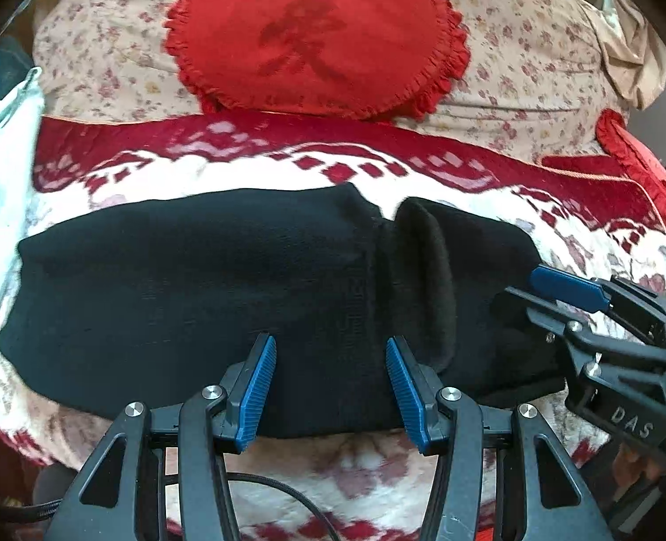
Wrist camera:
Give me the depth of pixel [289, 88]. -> about 29.1 centimeters
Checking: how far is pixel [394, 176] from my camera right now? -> about 24.3 centimeters
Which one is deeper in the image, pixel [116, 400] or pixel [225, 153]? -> pixel [225, 153]
